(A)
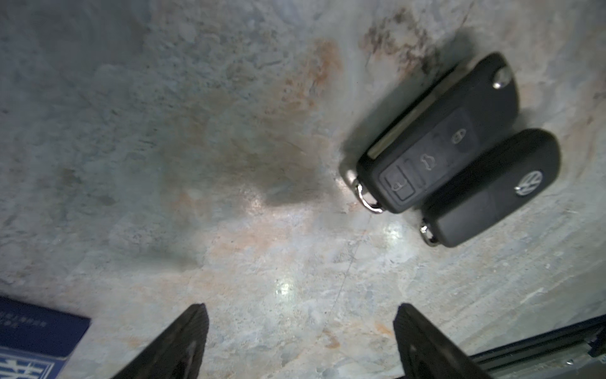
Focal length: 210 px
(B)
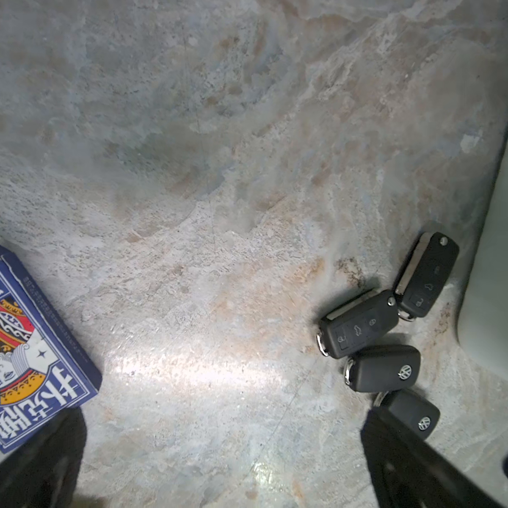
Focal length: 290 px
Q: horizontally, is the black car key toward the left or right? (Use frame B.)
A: right
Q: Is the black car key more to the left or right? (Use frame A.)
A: right
